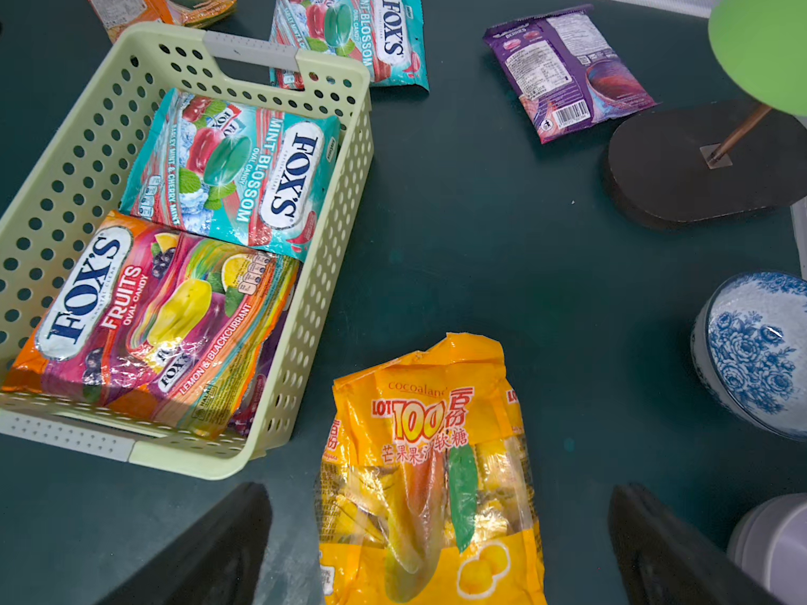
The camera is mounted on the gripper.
<question>How far must the end effector move forward until its tips are level with the teal packet @ (232, 168)? Tell me briefly.</question>
<answer>26.0 cm.</answer>
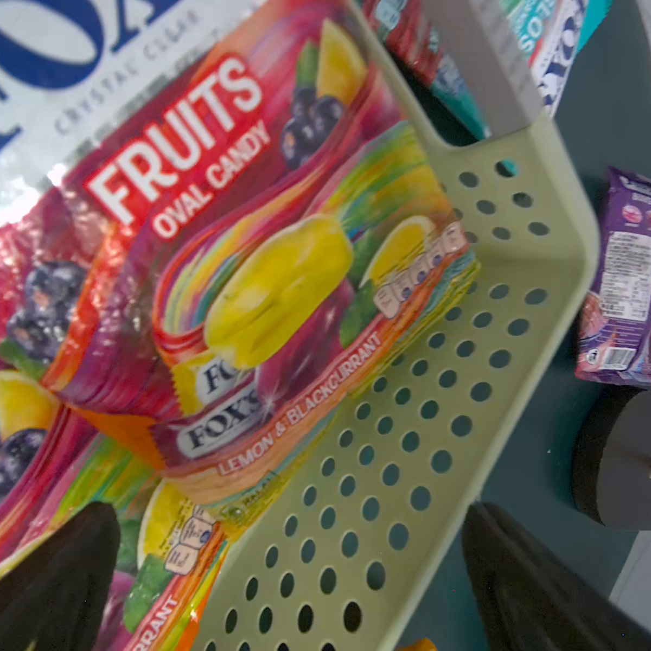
<question>How far must the end effector move forward until its tips are level with the purple packet? Tell me briefly.</question>
<answer>20.5 cm.</answer>
